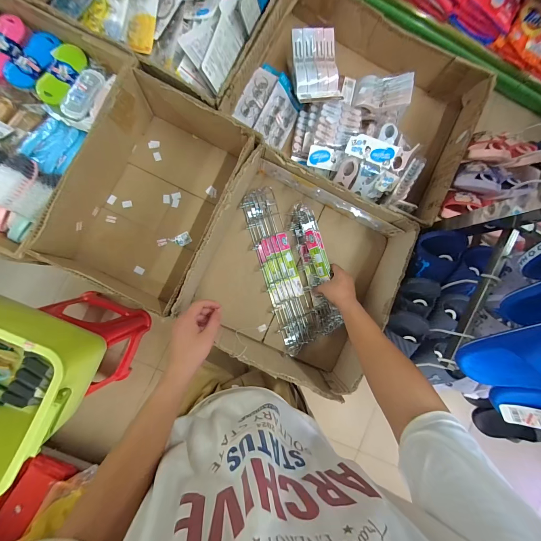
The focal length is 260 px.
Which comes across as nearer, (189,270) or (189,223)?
(189,270)

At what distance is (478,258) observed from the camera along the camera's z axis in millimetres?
583

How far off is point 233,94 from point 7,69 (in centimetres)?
50.0

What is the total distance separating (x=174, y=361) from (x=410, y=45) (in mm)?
959

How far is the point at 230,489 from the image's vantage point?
28.6 centimetres

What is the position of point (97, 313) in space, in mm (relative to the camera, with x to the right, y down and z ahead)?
(-892, 224, 1341)

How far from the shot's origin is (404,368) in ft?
1.41

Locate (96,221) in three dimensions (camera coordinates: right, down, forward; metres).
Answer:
(-0.429, -0.120, 0.642)

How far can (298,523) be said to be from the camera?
24.9 centimetres

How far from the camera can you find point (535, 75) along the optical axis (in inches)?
63.78

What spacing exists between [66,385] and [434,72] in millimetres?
1335

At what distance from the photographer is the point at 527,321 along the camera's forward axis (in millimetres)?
361

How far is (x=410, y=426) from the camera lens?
14.04 inches

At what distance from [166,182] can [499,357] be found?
756mm

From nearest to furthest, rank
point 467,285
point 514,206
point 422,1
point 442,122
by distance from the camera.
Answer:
point 467,285 → point 514,206 → point 442,122 → point 422,1

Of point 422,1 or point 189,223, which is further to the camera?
point 422,1

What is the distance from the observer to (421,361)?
0.61m

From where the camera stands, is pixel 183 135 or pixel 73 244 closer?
pixel 73 244

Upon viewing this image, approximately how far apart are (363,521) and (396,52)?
1.00 m

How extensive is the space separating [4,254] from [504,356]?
0.86 meters

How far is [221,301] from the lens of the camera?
682mm

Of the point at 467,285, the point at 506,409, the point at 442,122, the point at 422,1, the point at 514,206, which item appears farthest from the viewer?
the point at 422,1

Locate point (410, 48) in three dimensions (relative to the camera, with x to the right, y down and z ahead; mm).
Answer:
(376, -598, 699)
